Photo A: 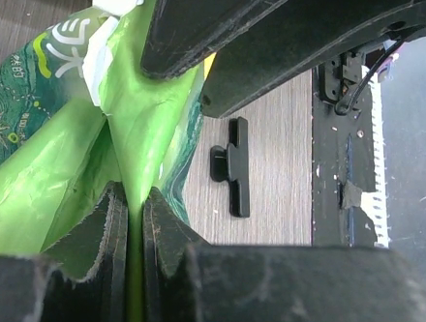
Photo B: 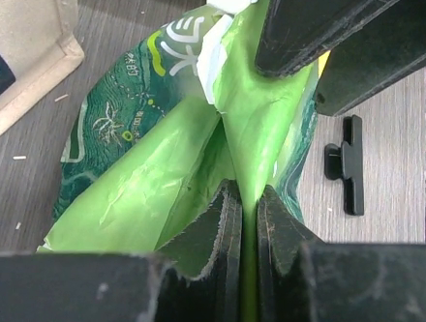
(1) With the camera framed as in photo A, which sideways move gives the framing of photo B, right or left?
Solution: Left
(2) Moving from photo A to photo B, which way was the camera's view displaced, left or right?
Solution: Left
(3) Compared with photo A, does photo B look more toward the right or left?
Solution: Left
